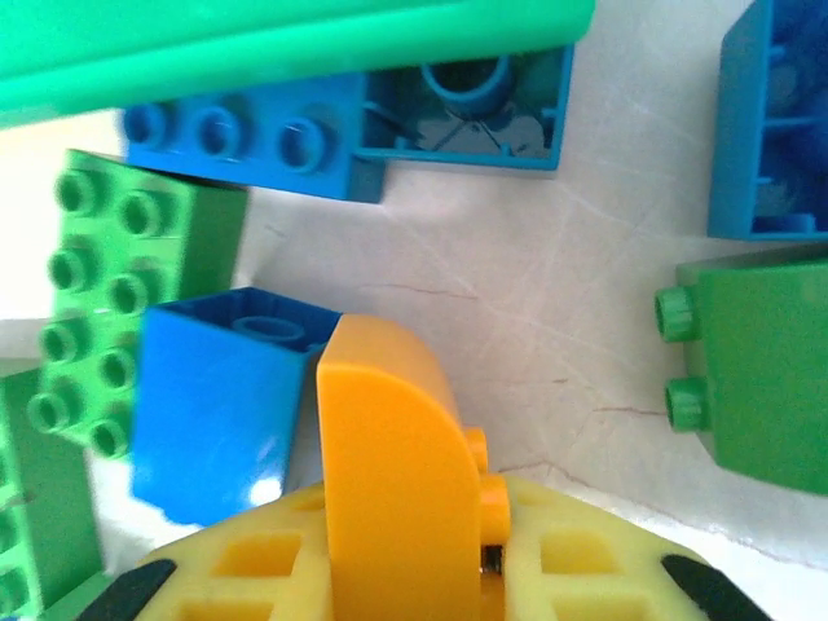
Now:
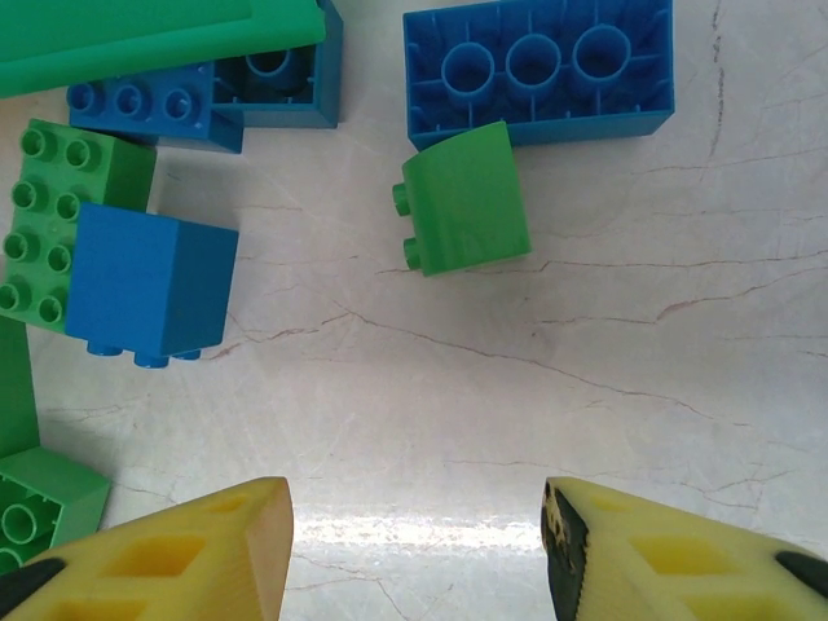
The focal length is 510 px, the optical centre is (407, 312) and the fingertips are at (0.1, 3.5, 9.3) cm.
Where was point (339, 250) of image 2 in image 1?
[536, 368]
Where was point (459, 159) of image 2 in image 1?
out of view
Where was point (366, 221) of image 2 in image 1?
[586, 330]
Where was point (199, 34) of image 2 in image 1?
[357, 27]
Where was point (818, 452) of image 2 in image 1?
out of view
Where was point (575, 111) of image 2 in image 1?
out of view
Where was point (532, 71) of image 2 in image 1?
out of view
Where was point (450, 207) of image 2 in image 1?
out of view
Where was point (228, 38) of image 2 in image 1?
[408, 37]
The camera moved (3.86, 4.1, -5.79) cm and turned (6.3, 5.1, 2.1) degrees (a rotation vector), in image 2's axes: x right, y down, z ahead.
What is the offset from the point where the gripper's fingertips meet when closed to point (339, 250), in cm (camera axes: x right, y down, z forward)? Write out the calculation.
Same point in image 1: (536, 368)
Lens distortion: small
Without the rotation = (536, 368) rotated by (-6.3, -5.1, -2.1) degrees = (493, 420)
Parallax in y = 420 − 250 = 170 px
Pixels from centre = 420 − 312 = 108 px
Depth = (focal length × move down − pixels from centre × move ahead) / parallax = (510 × 4.1 − 108 × (-5.79)) / 170 = (2091 − (-625.32)) / 170 = 2716.32 / 170 = 16.0 cm
Right of the camera = (x − centre x) × depth / focal length = (339 − 407) × 16.0 / 510 = -2.1 cm
Down from the camera = (y − centre y) × depth / focal length = (250 − 312) × 16.0 / 510 = -1.9 cm
From the fingertips = (right, down, depth) − fingertips = (-2.1, -1.9, 16.0) − (0.1, 3.5, 9.3) = (-2.2, -5.4, 6.7) cm
Would the fingertips close on that exact spot? no
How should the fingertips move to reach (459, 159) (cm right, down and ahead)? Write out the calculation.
Same point in image 1: out of view, so can't triangulate
Estimated depth ≈ 12.3 cm
Right of the camera = (x − centre x) × depth / focal length = (459 − 407) × 12.3 / 510 = 1.3 cm
Down from the camera = (y − centre y) × depth / focal length = (159 − 312) × 12.3 / 510 = -3.7 cm
From the fingertips = (right, down, depth) − fingertips = (1.3, -3.7, 12.3) − (0.1, 3.5, 9.3) = (1.2, -7.2, 3.0) cm
Would the fingertips close on that exact spot? no
